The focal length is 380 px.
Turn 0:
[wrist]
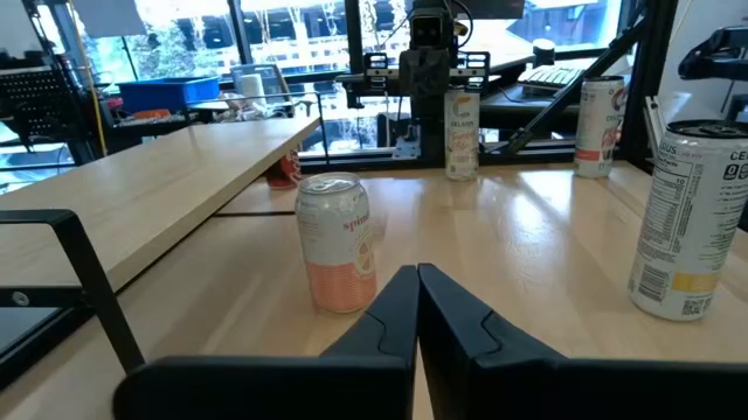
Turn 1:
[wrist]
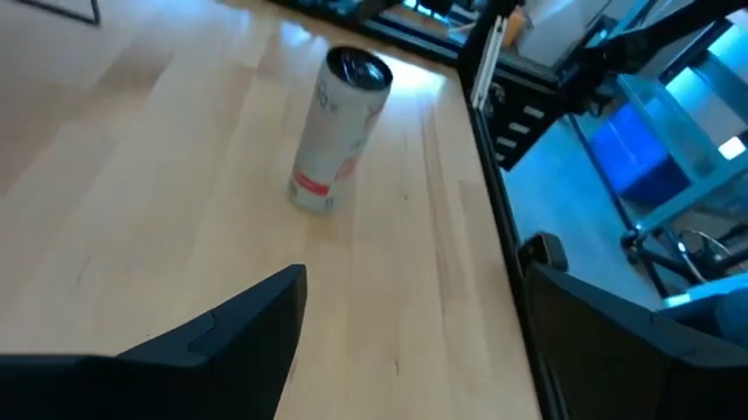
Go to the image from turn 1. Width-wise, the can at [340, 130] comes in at 52 mm.
